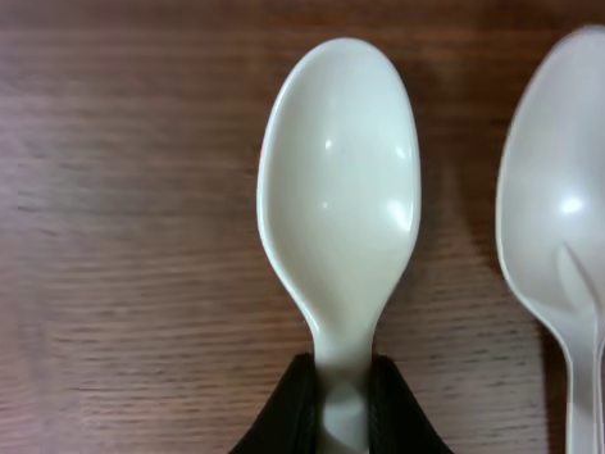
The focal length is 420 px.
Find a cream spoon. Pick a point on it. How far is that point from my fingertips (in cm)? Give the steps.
Where the fingertips would meet: at (341, 374), depth ≈ 9.5 cm
Cream spoon: at (339, 185), depth ≈ 8.3 cm
Forward = object depth − fingertip depth = 8.3 − 9.5 = -1.2 cm
Right of the fingertips ≈ 0.0 cm
Down from the fingertips ≈ -4.2 cm
Distance = √(forward² + right² + down²) = √((-1.2)² + 0.0² + (-4.2)²) = 4.4 cm
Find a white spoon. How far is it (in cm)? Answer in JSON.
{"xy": [587, 212], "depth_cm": 8.4}
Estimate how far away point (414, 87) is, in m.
0.091
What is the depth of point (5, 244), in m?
0.094
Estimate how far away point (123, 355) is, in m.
0.099
